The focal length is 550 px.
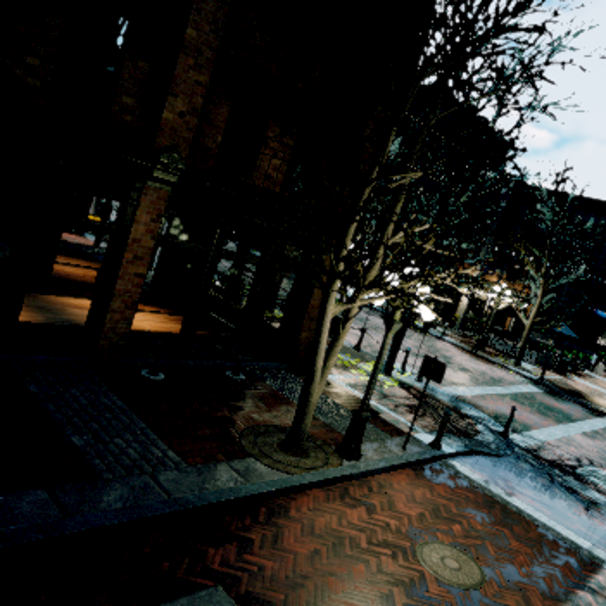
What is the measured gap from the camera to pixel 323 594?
21.0ft

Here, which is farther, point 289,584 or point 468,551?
point 468,551

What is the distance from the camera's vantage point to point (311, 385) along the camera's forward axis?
9306mm

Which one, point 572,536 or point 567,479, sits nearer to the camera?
point 572,536

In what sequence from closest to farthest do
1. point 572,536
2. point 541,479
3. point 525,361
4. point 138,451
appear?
point 138,451
point 572,536
point 541,479
point 525,361

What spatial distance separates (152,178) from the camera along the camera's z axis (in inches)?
403

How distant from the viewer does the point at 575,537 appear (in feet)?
31.7

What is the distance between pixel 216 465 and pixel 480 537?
4377 mm

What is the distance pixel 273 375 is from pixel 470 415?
240 inches

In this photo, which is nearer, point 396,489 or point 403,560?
point 403,560

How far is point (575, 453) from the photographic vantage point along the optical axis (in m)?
15.1

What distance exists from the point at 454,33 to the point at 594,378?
98.0 ft

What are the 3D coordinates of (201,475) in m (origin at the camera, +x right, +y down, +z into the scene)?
(-1.37, 2.43, 7.99)

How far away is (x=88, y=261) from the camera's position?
774 inches

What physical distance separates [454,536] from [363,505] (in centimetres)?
152

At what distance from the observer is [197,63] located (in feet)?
33.6

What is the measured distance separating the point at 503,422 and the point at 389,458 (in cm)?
707

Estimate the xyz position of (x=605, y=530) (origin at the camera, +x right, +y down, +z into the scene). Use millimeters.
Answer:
(5983, 4518, 10312)

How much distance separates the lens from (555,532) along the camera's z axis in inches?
379

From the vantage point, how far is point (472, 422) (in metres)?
15.0

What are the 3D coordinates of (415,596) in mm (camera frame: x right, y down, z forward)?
(1428, 3667, 6806)

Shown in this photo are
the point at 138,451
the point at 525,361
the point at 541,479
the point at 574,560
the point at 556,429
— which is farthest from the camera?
the point at 525,361

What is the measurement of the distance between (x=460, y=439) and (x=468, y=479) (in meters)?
1.99
